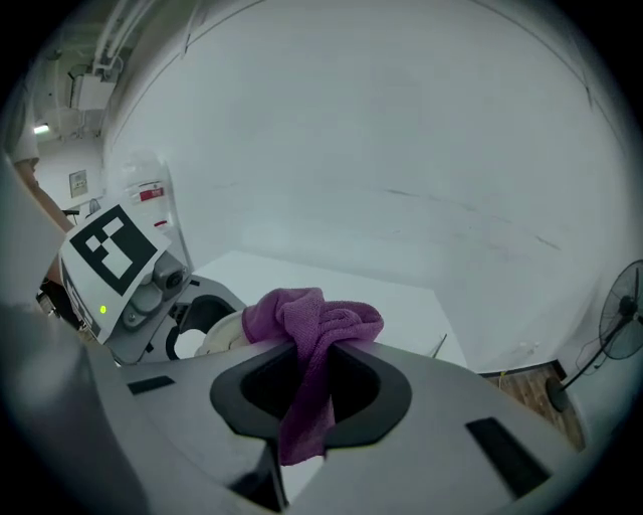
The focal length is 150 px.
From the camera's viewpoint, is the purple cloth at (307, 342) closer in than the point at (404, 267)? Reply YES or NO.
YES
Distance from the point at (426, 217) to the purple cloth at (307, 342), in cm?
55.8
depth from camera for the point at (363, 151)
[cm]
42.4
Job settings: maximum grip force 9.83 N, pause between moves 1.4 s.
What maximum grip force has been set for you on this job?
The maximum grip force is set to 9.83 N.
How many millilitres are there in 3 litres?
3,000 millilitres
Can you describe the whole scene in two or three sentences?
A purple cloth hangs between the dark jaws of a gripper, with a white surface and a large white wall behind it. On the left there is a device with a black and white square marker and part of a person's arm. A black fan stands on the right, near a patch of wood-look floor.
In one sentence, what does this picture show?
A wide-angle view shows a purple cloth held at a gripper's dark jaws, above a white surface in front of a plain white wall.
